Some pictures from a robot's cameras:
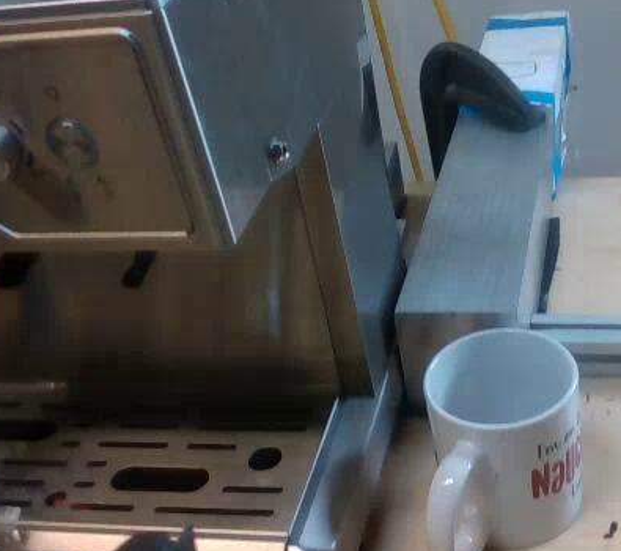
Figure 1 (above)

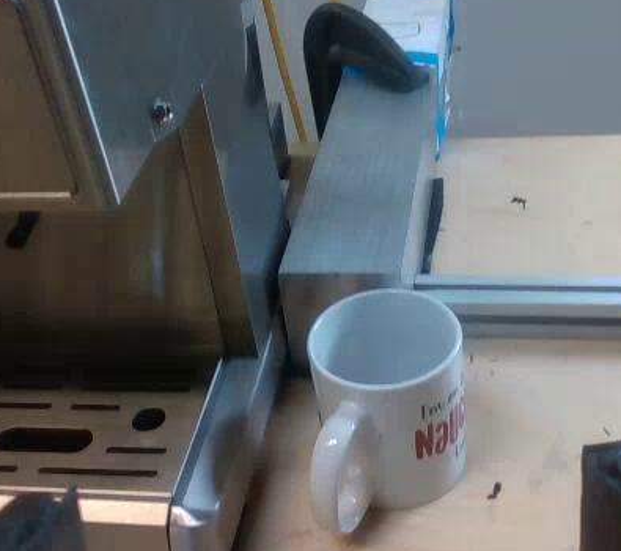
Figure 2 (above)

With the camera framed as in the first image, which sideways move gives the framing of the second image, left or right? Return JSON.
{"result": "right"}
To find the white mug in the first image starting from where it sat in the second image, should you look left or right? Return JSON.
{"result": "right"}
